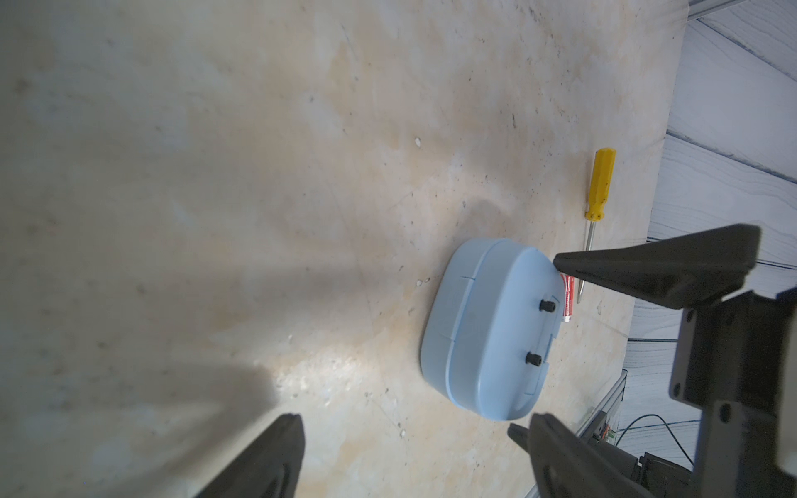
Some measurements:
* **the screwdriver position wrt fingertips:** right: 7.8 inches / up: 2.0 inches / forward: 9.1 inches
